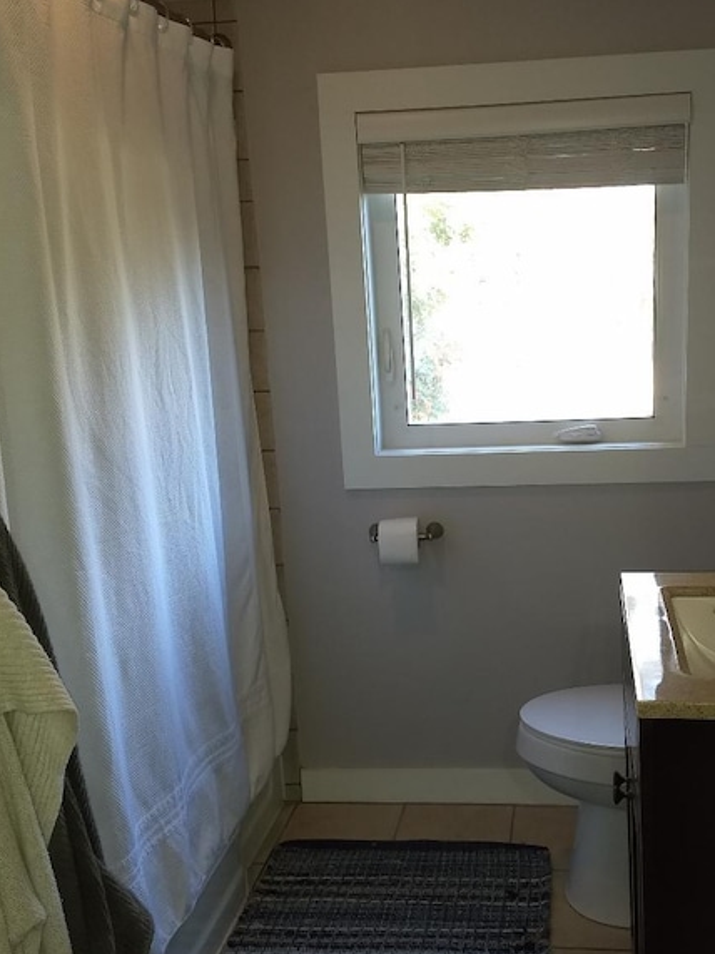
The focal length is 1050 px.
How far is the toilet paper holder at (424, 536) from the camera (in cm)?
276.4
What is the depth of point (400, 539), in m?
2.71
